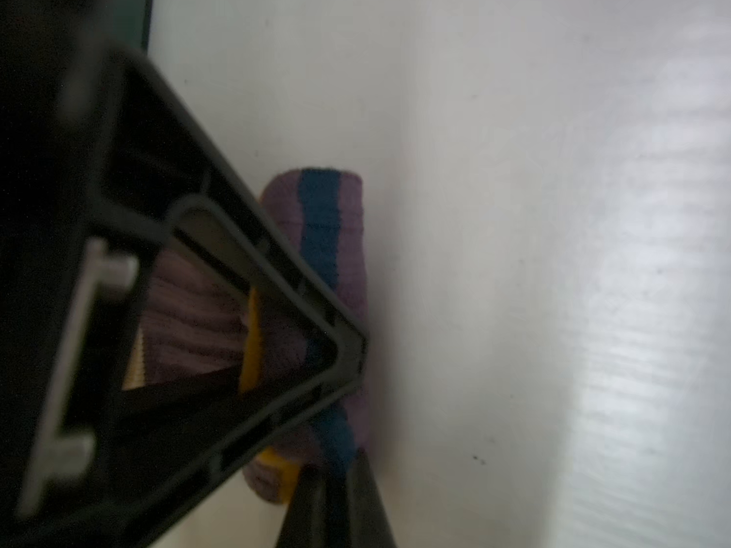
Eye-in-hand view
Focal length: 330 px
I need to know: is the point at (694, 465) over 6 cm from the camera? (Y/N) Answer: Y
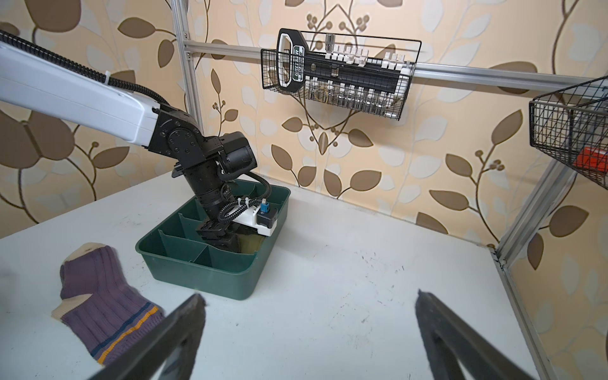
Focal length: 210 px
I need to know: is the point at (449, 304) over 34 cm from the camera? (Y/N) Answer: Y
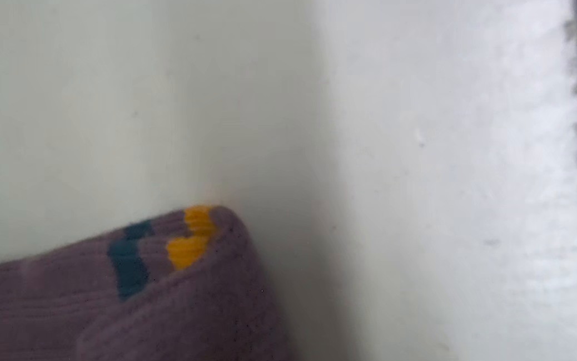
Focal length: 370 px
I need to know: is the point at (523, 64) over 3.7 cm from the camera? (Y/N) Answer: Y
